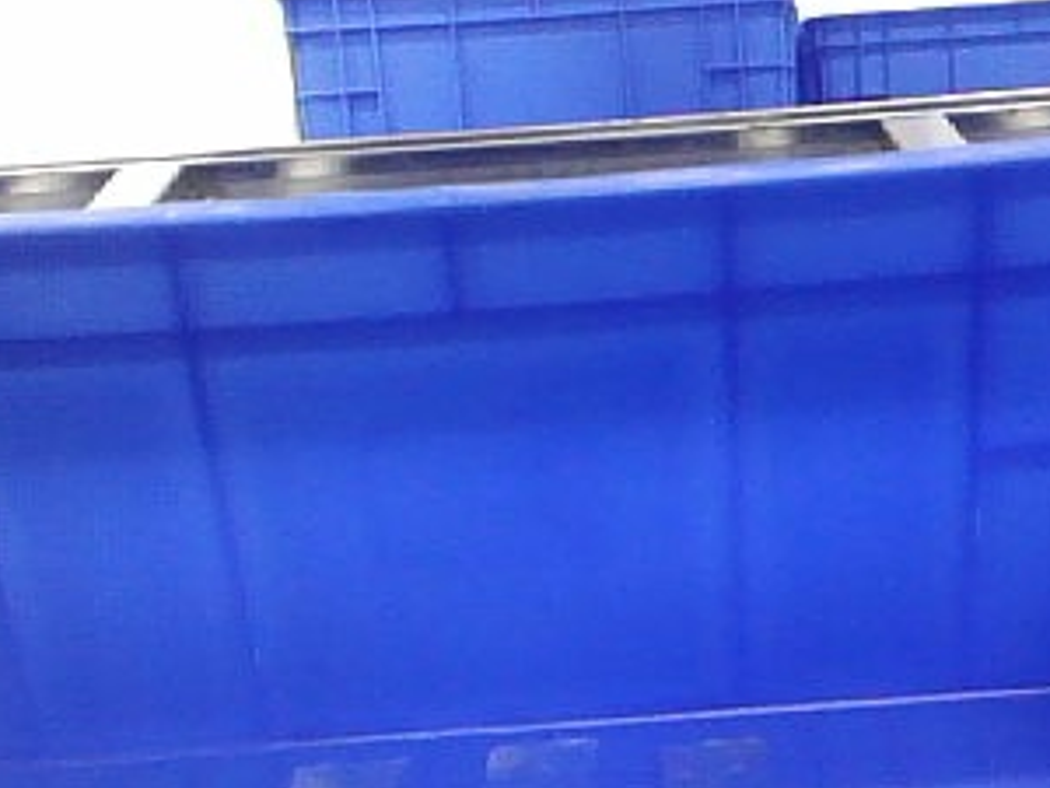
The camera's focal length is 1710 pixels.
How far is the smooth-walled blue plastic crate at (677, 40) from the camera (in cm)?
134.5
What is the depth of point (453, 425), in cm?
44.6
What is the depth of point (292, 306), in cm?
43.0
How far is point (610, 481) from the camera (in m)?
0.455
